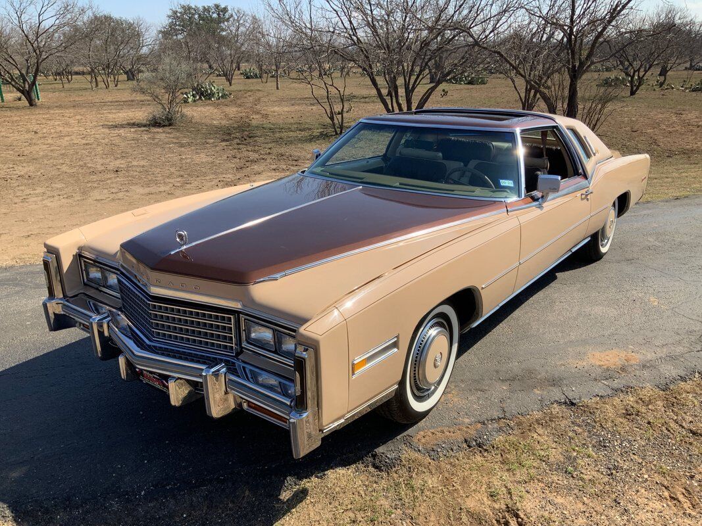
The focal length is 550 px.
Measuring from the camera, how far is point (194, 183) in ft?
36.7

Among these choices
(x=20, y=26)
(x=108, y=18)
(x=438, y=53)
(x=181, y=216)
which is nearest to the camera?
(x=181, y=216)

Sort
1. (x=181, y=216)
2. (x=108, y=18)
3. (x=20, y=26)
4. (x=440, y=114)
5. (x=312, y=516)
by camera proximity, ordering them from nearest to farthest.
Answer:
(x=312, y=516), (x=181, y=216), (x=440, y=114), (x=20, y=26), (x=108, y=18)

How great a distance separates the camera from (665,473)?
2.85 meters

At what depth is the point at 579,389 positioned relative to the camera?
361 cm

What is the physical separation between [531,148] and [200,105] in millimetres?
24414

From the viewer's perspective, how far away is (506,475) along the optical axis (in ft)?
9.30

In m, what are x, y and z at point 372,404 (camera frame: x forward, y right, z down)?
(2.64, 0.10, 0.68)

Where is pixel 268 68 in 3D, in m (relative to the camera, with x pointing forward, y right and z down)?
(33.66, -5.01, -11.89)

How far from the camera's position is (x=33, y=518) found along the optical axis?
8.56 ft

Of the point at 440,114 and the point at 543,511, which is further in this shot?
the point at 440,114

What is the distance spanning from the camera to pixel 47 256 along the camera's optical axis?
3.56 m

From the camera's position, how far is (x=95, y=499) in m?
2.72

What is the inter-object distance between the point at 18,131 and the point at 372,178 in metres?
18.3

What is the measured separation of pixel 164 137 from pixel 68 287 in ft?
48.8

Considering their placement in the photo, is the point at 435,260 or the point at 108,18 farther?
the point at 108,18

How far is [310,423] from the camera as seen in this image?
233 cm

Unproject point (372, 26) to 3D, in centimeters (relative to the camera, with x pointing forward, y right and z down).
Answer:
(1220, 47, -523)

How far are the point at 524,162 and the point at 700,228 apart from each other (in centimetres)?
436

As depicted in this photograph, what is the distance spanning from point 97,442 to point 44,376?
1.00m

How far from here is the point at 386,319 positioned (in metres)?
2.59

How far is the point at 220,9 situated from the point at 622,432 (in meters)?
74.9

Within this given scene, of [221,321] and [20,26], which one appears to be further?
[20,26]
